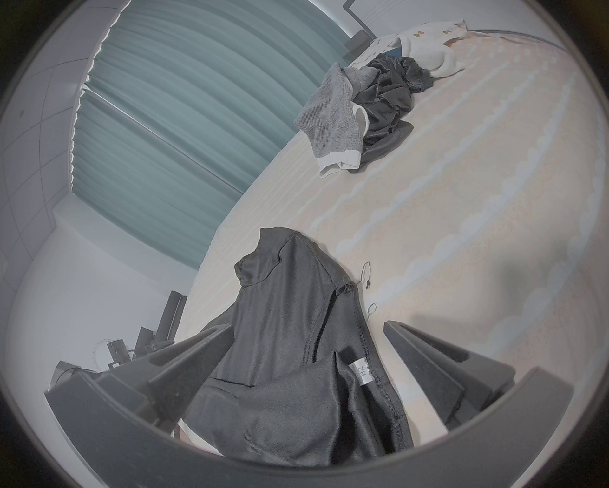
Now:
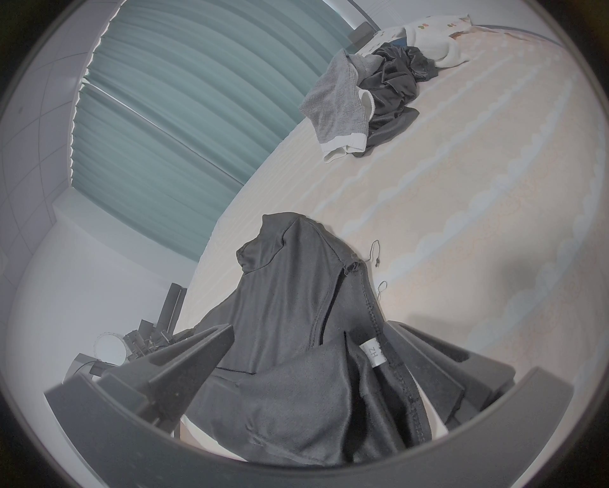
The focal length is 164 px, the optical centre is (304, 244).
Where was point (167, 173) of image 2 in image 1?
[167, 182]
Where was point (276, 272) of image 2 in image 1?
[272, 288]
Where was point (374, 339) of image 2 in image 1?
[363, 359]
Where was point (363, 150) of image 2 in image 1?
[357, 166]
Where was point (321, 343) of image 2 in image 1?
[314, 361]
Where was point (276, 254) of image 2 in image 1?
[273, 270]
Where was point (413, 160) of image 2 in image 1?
[406, 179]
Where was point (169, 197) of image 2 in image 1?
[169, 205]
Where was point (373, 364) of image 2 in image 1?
[361, 382]
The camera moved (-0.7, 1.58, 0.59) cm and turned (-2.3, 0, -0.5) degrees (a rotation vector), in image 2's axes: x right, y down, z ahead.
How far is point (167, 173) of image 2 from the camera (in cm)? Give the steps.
In image 1: (167, 182)
Lens distortion: too large to triangulate
Depth ≈ 127.5 cm
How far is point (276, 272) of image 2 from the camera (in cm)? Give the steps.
In image 1: (272, 288)
Lens distortion: small
Without the rotation = (272, 288) rotated by (2.3, 0, 0.5) degrees = (272, 281)
Parallax in y = 281 - 272 = 9 px, too small to triangulate
Depth ≈ 24.7 cm
